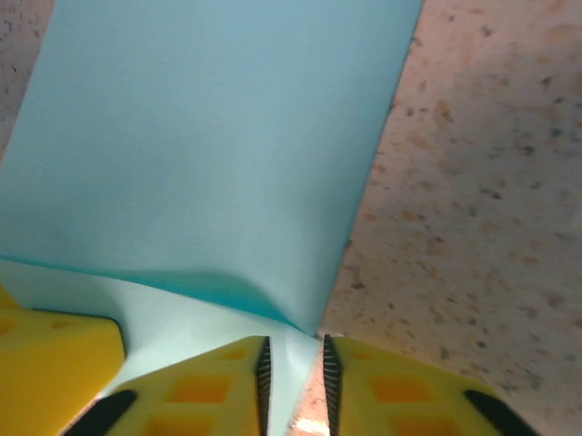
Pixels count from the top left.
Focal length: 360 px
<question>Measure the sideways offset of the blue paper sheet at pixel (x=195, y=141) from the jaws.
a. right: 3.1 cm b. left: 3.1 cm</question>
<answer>b. left: 3.1 cm</answer>
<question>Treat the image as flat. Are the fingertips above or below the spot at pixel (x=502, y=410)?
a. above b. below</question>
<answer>a. above</answer>
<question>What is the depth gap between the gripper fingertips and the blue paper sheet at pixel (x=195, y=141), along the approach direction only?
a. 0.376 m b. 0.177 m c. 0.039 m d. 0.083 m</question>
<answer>c. 0.039 m</answer>
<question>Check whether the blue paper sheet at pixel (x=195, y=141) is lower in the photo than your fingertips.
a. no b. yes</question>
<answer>a. no</answer>
